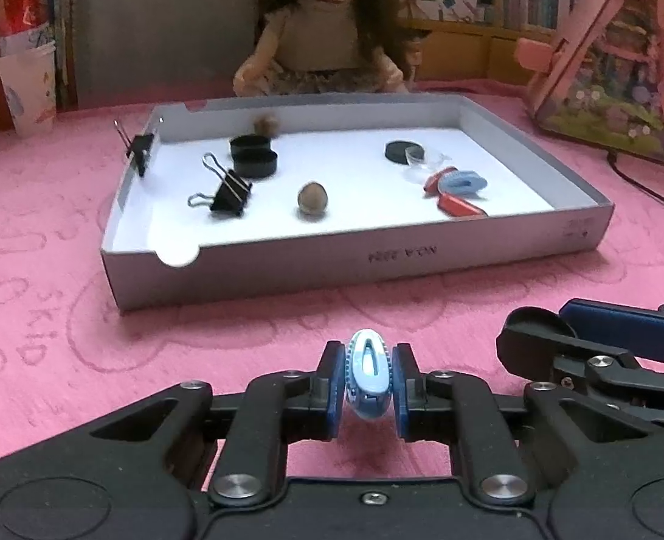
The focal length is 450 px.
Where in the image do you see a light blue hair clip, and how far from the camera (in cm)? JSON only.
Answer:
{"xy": [369, 378], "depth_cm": 12.9}

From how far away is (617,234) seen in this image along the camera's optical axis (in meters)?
0.29

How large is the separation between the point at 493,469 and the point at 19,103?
1.761ft

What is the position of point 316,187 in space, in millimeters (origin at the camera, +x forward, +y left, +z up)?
(280, 10, 51)

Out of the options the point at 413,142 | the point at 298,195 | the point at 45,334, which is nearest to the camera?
the point at 45,334

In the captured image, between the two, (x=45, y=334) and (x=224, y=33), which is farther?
(x=224, y=33)

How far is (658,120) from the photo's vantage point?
39.1 centimetres

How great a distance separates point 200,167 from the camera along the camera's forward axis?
33.3cm

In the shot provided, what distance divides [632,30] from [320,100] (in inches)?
13.52

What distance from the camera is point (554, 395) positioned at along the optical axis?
0.09m

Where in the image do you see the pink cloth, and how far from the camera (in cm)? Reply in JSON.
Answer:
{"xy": [11, 250], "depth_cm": 24.7}

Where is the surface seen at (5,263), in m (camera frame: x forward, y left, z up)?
(0.235, 0.209, 0.001)

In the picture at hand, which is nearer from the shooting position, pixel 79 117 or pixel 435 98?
pixel 435 98

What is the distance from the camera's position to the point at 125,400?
171 mm

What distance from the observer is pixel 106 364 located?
18.5 centimetres

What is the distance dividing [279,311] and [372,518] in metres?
0.17

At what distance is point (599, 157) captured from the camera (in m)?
0.41

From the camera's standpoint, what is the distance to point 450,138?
405 mm

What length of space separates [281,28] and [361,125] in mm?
151
